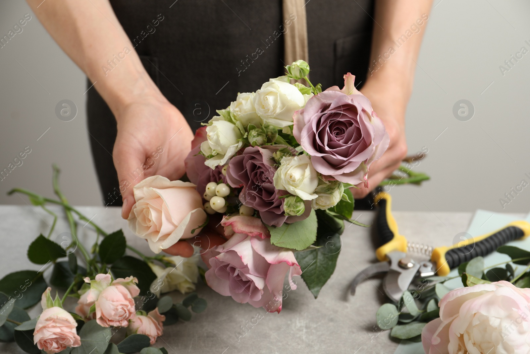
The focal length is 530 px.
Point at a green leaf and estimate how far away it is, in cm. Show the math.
Position in the image: (322, 254)
Opposite edges: (312, 295), (332, 216)
Span in pixels = sqrt((332 - 312)^2 + (295 - 216)^2) = 81 px
Real span: about 7.2 cm
Distance from the camera = focal length * real span / span in pixels = 530 * 7.2 / 81 = 47.1 cm
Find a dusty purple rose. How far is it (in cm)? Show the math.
Position in the image: (341, 133)
Opposite edges: (324, 92), (365, 185)
Span in pixels = sqrt((365 - 324)^2 + (185 - 92)^2) = 102 px
Real span: about 7.1 cm
Distance from the camera = focal length * real span / span in pixels = 530 * 7.1 / 102 = 36.9 cm
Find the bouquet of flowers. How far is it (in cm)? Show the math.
Position in the image: (268, 185)
Opposite edges: (156, 251), (363, 96)
Span in pixels = sqrt((363 - 156)^2 + (251 - 96)^2) = 259 px
Real span: about 20.0 cm
Distance from the camera = focal length * real span / span in pixels = 530 * 20.0 / 259 = 40.9 cm
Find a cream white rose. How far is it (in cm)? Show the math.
Position in the image: (165, 212)
Opposite edges: (128, 220), (202, 202)
Span in pixels = sqrt((202 - 128)^2 + (220 - 202)^2) = 76 px
Real span: about 6.2 cm
Distance from the camera = focal length * real span / span in pixels = 530 * 6.2 / 76 = 43.2 cm
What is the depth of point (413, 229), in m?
0.614
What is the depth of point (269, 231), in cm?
41.3
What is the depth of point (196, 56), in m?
0.688
